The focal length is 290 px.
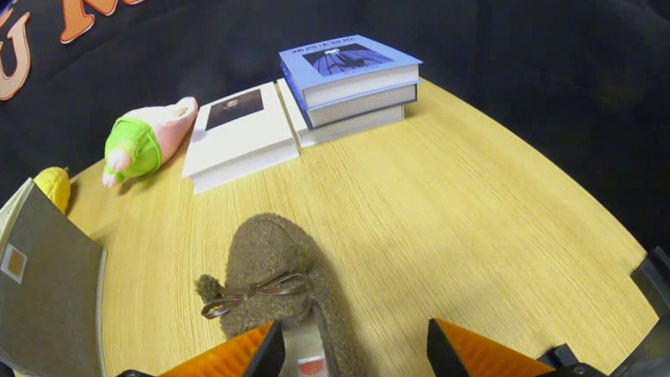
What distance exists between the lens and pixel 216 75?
0.657 m

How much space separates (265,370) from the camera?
0.103 meters

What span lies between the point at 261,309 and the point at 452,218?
0.201 metres

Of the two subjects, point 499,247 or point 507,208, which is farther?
point 507,208

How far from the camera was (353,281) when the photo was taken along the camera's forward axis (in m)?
0.237

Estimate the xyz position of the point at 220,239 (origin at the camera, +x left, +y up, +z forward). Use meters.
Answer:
(0.130, -0.063, 0.307)

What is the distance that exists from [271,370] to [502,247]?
0.743 ft

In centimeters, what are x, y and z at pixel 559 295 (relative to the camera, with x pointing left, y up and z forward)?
(-19.5, -10.4, 18.2)

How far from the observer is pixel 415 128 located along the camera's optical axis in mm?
394

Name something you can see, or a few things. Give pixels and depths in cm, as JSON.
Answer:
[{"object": "table", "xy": [471, 231], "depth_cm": 25.4}]

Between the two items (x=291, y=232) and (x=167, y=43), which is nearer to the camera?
(x=291, y=232)

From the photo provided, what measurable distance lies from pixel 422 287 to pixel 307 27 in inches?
28.45

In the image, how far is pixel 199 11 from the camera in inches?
20.53

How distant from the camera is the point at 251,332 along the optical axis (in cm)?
12.9

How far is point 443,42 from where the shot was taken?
704mm

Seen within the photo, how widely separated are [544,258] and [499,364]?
0.612 ft

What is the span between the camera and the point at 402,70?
341 mm

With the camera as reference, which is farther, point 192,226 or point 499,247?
point 192,226
